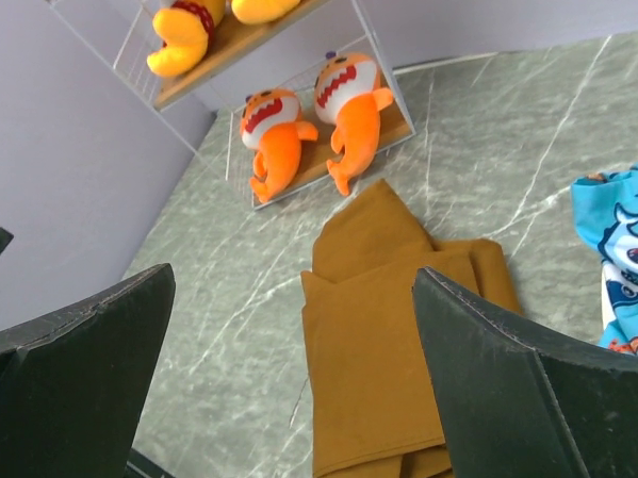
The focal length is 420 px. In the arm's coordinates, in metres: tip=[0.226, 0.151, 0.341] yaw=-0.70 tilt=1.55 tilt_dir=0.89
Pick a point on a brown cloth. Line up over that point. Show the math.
Brown cloth: at (378, 432)
Spot straight below the gripper: (494, 441)
Offset right in the image ≈ -0.085 m
Offset up in the image ≈ 0.005 m
Image right, in the arm's axes = (cos(yaw), sin(yaw)) = (cos(-0.70), sin(-0.70)) = (0.765, -0.644)
Image up, in the arm's axes = (-sin(yaw), cos(yaw)) = (0.644, 0.765)
Move = offset right * image right + offset up * image up = -0.085 * (0.765, -0.644) + 0.005 * (0.644, 0.765) = (-0.062, 0.059) m
Target = tip + move = (0.226, 0.151) + (-0.062, 0.059) = (0.164, 0.210) m
Distance to move = sqrt((-0.062)^2 + 0.059^2) = 0.086 m
Lined up before moving (within 0.02 m)? 0.086 >= 0.02, so no
